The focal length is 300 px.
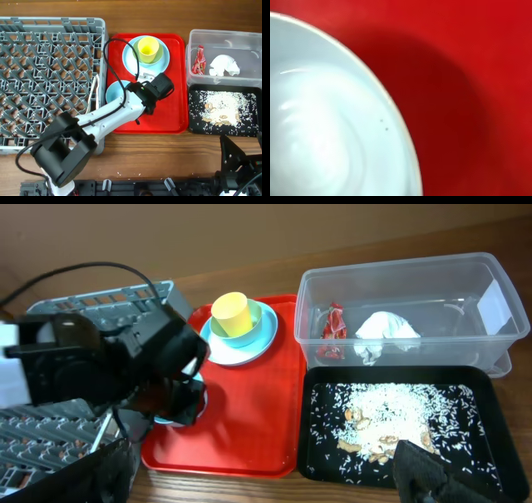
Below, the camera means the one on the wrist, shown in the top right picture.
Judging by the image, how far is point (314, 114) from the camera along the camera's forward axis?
141 mm

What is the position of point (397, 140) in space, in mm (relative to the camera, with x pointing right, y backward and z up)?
(-2, -134, -19)

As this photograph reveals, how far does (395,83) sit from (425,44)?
0.021 metres

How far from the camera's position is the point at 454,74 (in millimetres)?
131

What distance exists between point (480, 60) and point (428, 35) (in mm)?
24

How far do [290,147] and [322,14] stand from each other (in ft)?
0.212

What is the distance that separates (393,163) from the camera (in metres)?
0.133

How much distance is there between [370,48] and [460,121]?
2.01 inches

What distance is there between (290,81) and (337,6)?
41 mm

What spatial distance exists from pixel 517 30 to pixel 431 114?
50 mm

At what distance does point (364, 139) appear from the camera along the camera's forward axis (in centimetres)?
13.8

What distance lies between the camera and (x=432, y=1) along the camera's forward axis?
13.1 centimetres

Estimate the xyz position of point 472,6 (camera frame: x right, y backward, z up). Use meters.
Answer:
(0.030, -0.129, 0.038)

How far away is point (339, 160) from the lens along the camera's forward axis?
14.1cm

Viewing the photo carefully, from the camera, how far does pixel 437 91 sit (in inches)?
5.19

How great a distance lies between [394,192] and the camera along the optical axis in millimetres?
131

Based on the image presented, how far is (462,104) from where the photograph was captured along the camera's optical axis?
0.130 meters

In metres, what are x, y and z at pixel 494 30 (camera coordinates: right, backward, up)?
(0.039, -0.128, 0.028)
